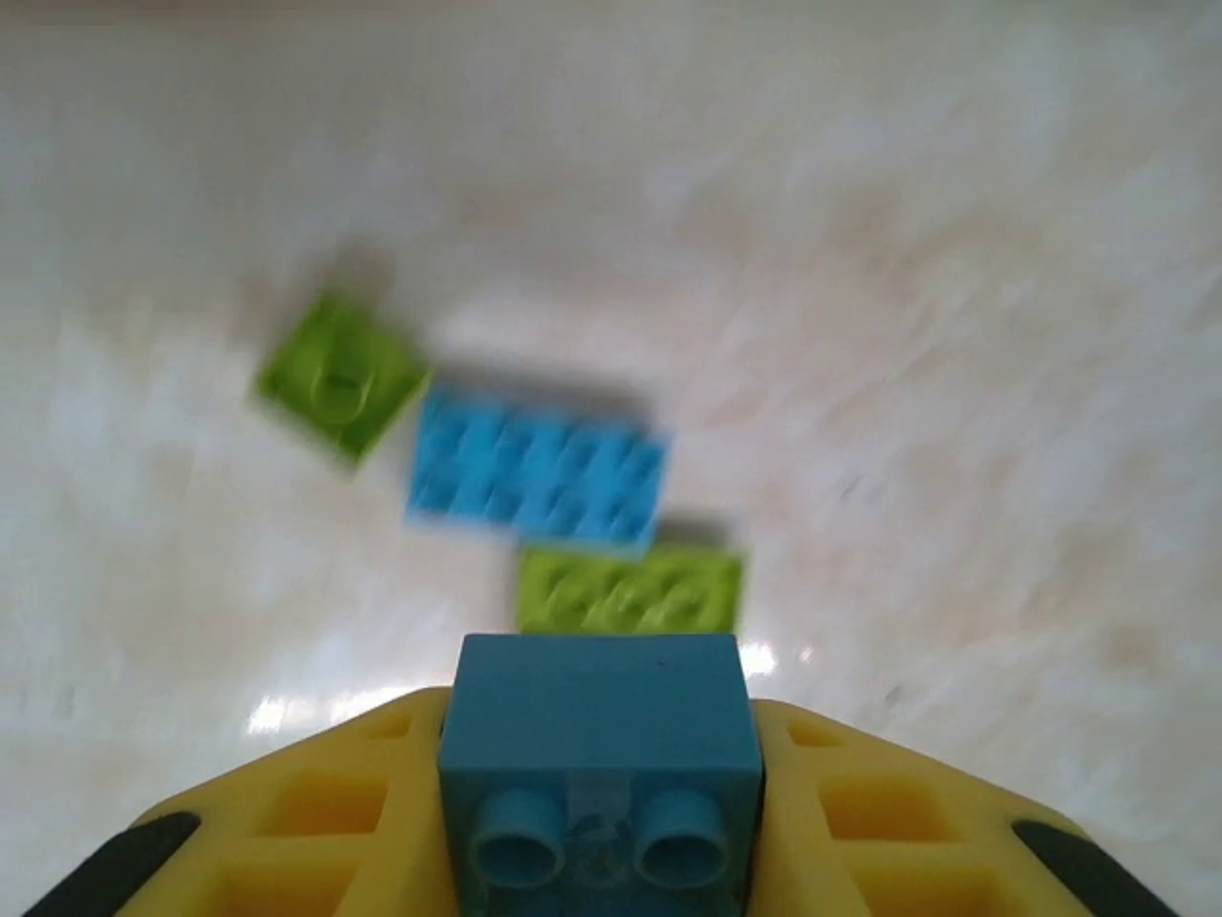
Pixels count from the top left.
Q: What's the range from the camera to the green brick at pixel (346, 373)? Roughly is fine. Reply in plain English.
A: Looks like 177 mm.
Q: how far the green brick at pixel (346, 373) from the blue lego at pixel (600, 763)
Roughly is fine. Reply in plain English.
A: I'd say 130 mm.
Q: To pick up the green brick at pixel (346, 373), how wide is it across? Roughly is fine. Reply in plain English.
A: Looks like 29 mm.
